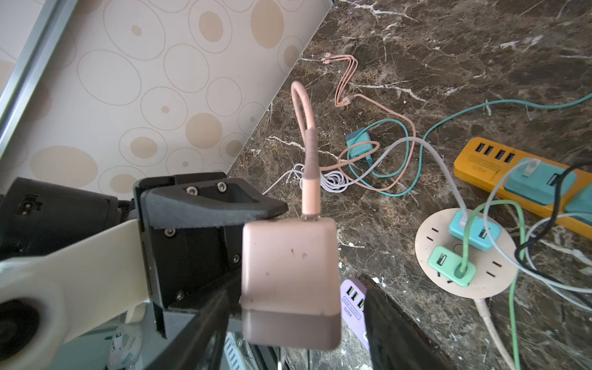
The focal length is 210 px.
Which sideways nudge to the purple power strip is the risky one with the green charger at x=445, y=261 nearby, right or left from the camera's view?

Right

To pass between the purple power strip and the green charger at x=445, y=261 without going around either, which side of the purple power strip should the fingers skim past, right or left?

Right

